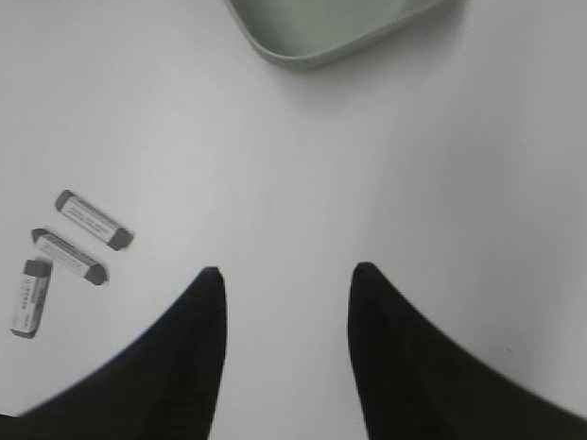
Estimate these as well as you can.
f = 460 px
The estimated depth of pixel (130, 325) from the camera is 14.9 in.
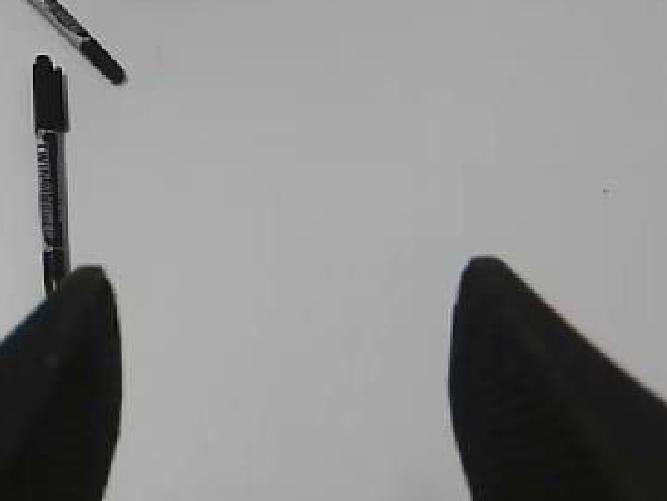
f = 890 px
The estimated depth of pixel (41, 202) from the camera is 15.6 in.
